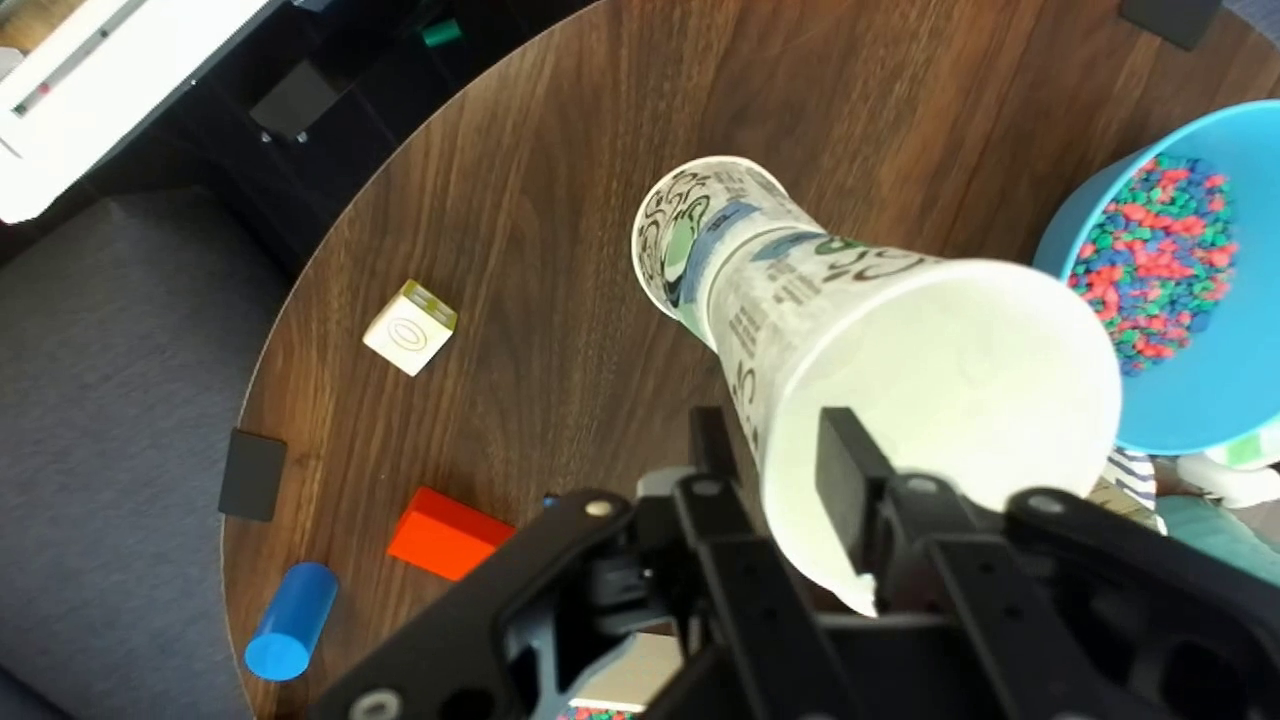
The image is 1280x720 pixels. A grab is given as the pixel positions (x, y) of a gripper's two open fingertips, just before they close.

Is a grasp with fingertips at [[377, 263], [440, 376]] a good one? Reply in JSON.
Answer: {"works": true}

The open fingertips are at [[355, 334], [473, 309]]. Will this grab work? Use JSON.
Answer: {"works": true}

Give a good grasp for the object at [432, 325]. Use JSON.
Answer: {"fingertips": [[370, 287], [454, 353]]}

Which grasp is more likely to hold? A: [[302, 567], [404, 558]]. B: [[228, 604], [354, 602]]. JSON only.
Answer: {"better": "B", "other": "misses"}

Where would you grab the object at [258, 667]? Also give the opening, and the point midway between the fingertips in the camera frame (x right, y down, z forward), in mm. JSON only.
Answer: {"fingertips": [[243, 630], [345, 621]], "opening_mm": 51, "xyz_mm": [-186, 138, 389]}

